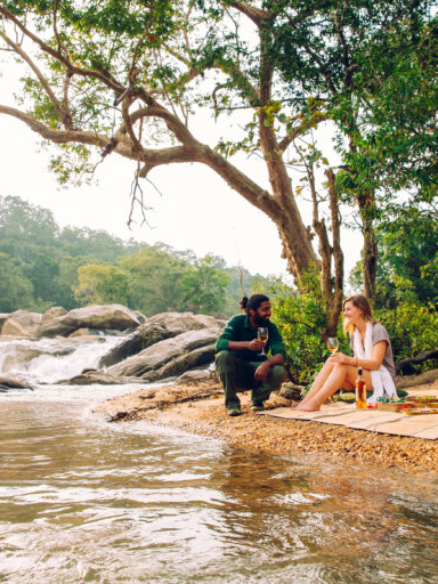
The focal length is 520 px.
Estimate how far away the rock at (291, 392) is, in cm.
643.4
